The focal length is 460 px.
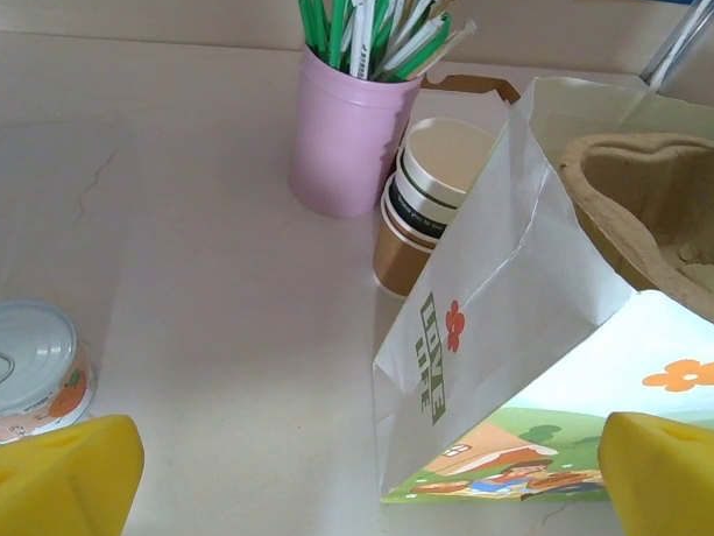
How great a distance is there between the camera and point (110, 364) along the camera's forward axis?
1.127 feet

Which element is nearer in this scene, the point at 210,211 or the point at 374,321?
the point at 374,321

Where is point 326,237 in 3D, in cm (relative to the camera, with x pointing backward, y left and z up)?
(-46.1, 3.0, 3.1)

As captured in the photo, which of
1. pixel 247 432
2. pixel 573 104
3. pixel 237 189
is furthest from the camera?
pixel 237 189

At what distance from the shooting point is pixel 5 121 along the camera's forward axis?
46.3 cm

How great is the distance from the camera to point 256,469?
322 mm

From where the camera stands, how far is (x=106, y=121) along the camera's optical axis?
19.41 inches

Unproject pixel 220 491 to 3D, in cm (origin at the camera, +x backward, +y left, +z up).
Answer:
(-30.9, 9.2, -15.1)

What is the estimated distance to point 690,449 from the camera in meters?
0.073

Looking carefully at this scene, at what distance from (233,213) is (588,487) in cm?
37.5

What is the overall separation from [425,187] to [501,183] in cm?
12.3

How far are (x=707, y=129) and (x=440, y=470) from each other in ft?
0.699

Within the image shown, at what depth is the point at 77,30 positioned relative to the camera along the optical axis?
567mm

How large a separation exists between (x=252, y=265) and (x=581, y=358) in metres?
0.328

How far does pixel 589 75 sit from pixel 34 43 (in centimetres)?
86.3

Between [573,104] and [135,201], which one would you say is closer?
[573,104]

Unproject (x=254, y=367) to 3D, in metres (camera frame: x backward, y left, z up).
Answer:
(-0.366, 0.082, -0.079)

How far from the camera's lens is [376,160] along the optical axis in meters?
0.432

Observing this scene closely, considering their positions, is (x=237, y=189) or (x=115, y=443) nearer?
(x=115, y=443)

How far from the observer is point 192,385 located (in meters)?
0.347

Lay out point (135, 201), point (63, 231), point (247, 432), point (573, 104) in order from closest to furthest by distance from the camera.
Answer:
point (573, 104), point (247, 432), point (63, 231), point (135, 201)

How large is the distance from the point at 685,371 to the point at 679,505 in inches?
3.60

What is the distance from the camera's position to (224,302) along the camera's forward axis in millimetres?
395
